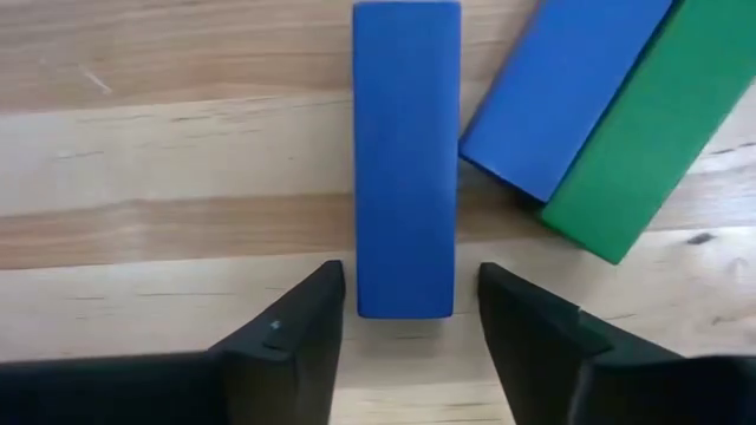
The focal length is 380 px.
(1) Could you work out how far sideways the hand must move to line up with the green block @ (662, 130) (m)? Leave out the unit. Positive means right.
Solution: 0.053
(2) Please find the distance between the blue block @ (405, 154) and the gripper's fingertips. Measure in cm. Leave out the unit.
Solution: 4.1
